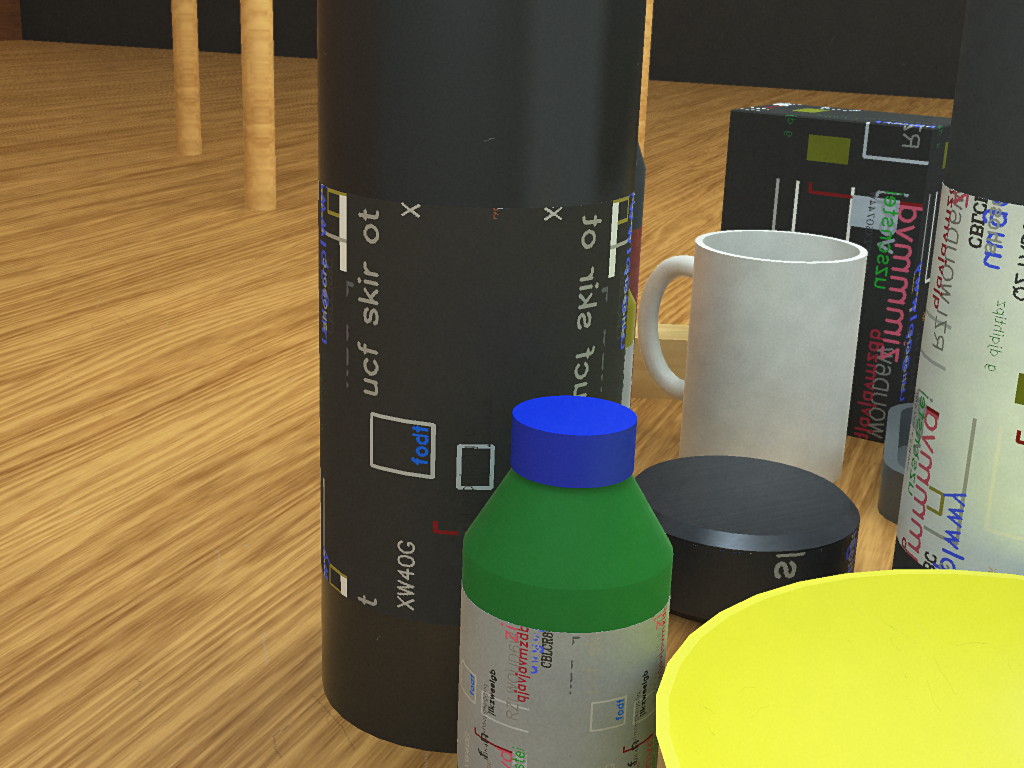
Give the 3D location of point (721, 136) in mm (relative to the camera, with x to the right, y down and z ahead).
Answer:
(307, -363, 1926)

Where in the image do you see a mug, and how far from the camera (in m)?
[763,345], 0.554 m

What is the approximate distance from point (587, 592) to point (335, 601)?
0.345ft

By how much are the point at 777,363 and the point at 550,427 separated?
27.1 centimetres

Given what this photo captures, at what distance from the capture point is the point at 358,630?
37.2 cm

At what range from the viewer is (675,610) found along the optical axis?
17.78 inches

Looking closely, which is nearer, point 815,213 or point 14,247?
point 815,213

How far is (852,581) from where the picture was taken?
0.369 meters

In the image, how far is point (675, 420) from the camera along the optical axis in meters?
0.662

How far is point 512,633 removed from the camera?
0.308 metres

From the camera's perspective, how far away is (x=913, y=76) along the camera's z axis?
2.787 meters

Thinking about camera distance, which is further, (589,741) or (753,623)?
(753,623)

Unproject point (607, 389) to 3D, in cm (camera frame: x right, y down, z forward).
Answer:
(2.6, 0.2, 36.2)

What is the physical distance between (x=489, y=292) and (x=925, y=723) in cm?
17.0

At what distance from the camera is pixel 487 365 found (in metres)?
0.337

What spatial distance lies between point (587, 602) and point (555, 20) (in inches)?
5.46

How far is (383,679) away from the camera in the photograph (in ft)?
1.215

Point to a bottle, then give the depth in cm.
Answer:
[564, 599], 30.2 cm
